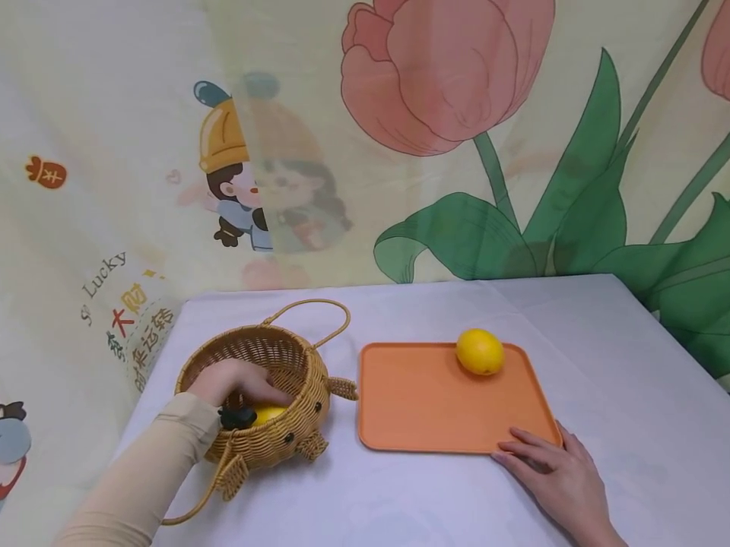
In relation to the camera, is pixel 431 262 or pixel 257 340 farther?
pixel 431 262

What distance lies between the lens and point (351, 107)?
53.2cm

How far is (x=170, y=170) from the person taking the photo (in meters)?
0.598

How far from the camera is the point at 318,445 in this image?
49.9cm

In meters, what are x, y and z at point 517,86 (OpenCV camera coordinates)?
(0.223, -0.305, 0.549)

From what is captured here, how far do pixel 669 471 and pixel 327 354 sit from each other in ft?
1.802

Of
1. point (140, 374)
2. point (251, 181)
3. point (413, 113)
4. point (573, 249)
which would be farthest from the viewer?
point (573, 249)

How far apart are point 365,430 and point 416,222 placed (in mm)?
426

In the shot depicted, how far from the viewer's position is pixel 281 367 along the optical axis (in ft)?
2.173

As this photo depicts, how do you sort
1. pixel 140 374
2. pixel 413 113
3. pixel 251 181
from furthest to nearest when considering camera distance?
1. pixel 140 374
2. pixel 251 181
3. pixel 413 113

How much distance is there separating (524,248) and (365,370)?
45.2 cm

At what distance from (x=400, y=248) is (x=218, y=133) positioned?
413mm

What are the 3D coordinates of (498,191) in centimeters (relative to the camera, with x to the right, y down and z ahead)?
(24.6, -16.9, 69.1)

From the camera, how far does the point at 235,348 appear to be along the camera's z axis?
0.636 metres

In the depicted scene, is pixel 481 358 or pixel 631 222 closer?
pixel 481 358

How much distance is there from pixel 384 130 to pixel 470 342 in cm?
41.8

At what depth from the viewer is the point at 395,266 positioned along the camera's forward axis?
800 mm

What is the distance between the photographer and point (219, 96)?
0.517m

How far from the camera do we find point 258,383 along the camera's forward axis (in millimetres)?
497

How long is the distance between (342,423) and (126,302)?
524mm

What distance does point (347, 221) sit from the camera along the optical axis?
69.9 centimetres

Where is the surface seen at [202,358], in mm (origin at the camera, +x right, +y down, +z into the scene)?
(-271, 159, 576)

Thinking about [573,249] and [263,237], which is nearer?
[263,237]
